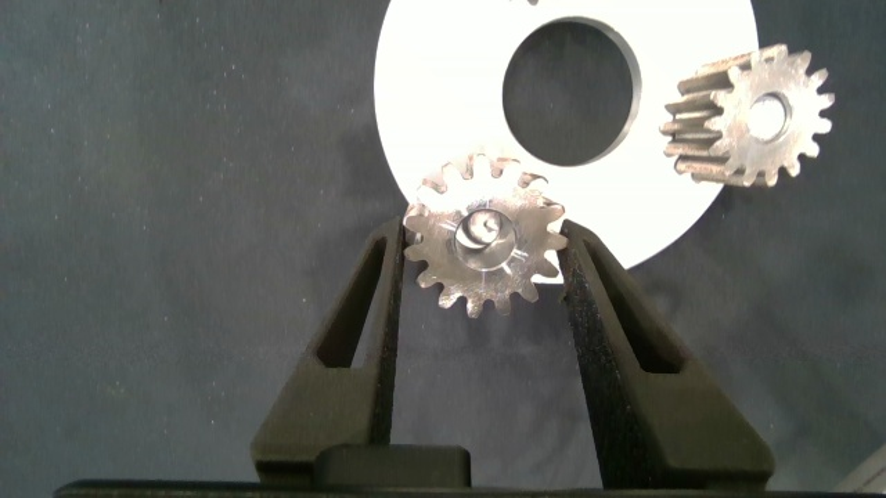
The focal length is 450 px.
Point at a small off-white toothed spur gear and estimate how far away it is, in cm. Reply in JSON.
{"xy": [742, 126], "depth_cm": 13.2}
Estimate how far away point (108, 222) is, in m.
0.161
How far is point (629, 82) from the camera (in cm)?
16.5
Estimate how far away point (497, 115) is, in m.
0.157
